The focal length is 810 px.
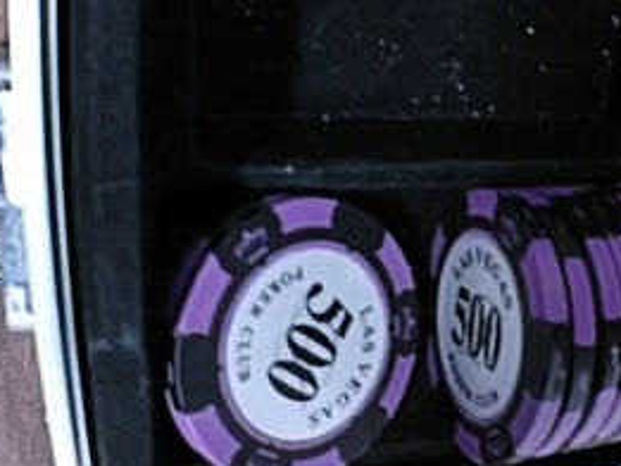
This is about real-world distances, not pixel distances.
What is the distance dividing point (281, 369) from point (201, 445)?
0.015m

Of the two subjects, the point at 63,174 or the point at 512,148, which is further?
the point at 512,148

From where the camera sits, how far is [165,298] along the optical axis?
98 millimetres

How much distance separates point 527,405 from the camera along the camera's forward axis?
98 mm

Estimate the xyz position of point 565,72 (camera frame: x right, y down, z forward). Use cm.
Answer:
(4.0, -2.5, 12.0)

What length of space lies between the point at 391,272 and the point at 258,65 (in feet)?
0.111

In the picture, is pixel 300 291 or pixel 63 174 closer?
pixel 63 174

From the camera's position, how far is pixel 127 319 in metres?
0.083

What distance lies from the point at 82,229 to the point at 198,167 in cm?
2.2

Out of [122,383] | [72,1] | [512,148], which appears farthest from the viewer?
[512,148]

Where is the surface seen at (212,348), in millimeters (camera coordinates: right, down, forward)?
(-12, 14, 100)

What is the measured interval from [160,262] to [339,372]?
0.029 m

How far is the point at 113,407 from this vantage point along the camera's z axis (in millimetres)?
93

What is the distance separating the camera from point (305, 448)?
0.358 ft

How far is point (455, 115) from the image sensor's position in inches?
4.71

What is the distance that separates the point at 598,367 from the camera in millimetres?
97

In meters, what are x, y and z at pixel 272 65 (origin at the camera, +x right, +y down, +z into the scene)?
(-0.005, -0.023, 0.109)

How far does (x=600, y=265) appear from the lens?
99mm

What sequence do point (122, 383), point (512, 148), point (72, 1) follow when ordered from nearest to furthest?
point (72, 1) < point (122, 383) < point (512, 148)

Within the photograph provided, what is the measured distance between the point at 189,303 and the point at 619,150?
67 millimetres

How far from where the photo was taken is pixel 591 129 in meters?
0.121

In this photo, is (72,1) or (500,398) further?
(500,398)
